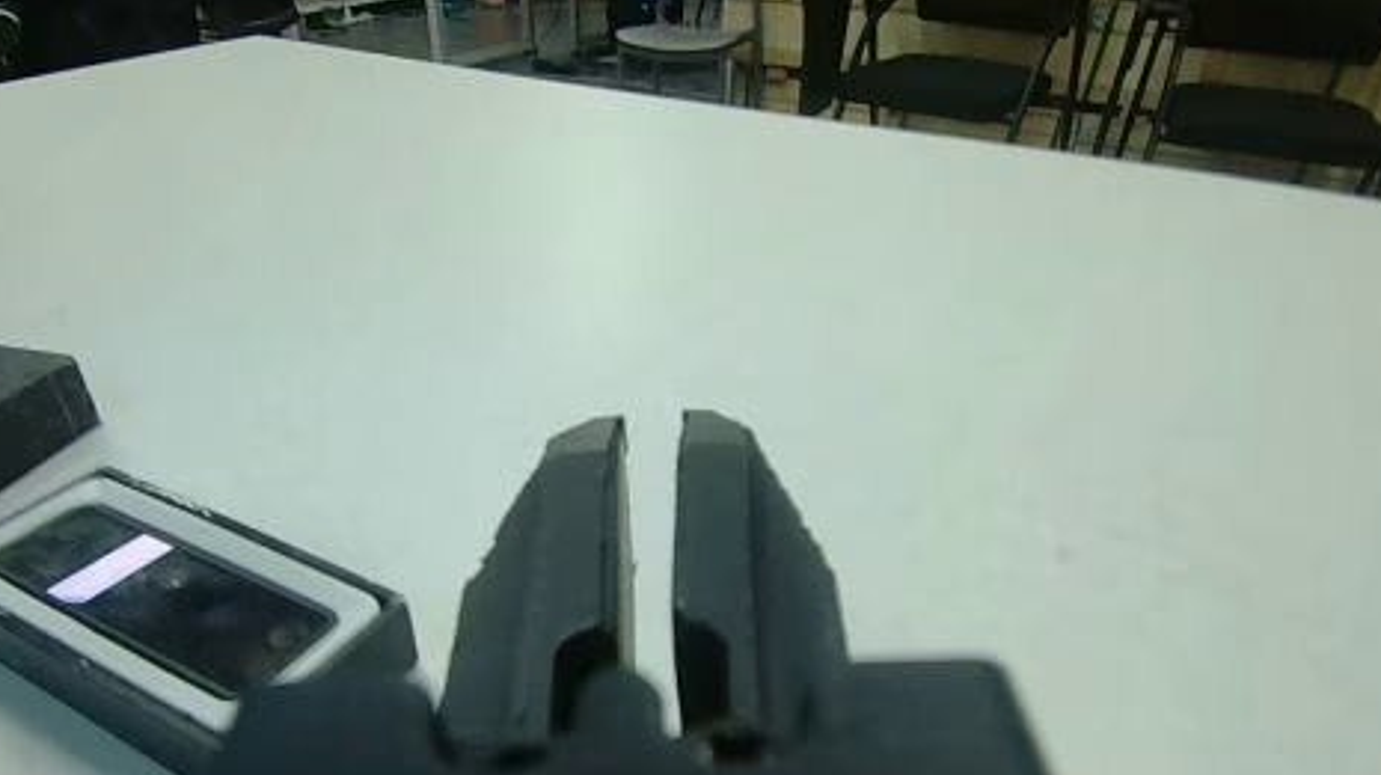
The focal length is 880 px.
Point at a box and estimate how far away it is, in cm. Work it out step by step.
Pixel: (354, 616)
Edge pixels: (113, 735), (216, 515)
Apparent size = sqrt((216 - 113)^2 + (735 - 515)^2) = 243 px
Physical size: about 5.5 cm
Depth = focal length * physical size / apparent size = 880 * 5.5 / 243 = 19.9 cm
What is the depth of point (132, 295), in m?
0.379
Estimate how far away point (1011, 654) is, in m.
0.213
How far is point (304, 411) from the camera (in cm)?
30.3
